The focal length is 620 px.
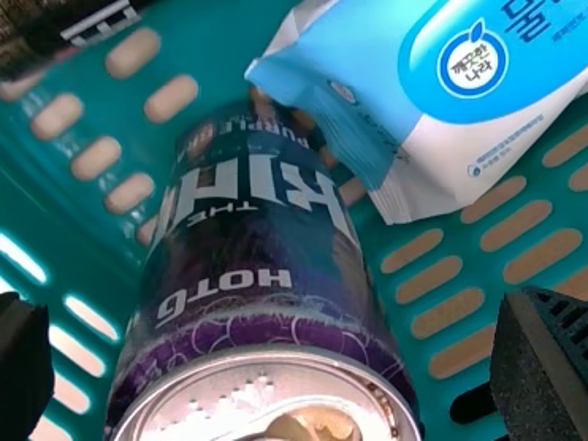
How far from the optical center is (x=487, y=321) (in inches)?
7.06

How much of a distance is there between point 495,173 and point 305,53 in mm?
73

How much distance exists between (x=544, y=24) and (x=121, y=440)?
0.500 ft

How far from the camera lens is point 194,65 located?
0.739 feet

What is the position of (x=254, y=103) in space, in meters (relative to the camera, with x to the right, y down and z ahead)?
(-0.014, -0.040, 0.219)

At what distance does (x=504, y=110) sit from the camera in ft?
0.608

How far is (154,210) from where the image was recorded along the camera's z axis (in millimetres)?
245

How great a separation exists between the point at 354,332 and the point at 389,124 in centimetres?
10.4

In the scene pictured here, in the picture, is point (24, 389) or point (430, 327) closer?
point (24, 389)

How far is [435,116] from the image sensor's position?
0.188 metres

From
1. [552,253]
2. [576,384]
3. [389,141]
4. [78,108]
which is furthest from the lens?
[78,108]

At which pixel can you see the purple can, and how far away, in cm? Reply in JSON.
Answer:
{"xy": [259, 279], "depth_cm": 10.9}

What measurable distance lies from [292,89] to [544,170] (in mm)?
89

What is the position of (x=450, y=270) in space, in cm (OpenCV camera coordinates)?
(5.2, 1.7, 20.3)

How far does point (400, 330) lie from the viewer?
7.85 inches

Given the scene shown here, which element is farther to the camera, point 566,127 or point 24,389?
point 566,127

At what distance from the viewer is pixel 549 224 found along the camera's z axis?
0.190 metres

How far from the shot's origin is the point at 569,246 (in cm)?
18.0
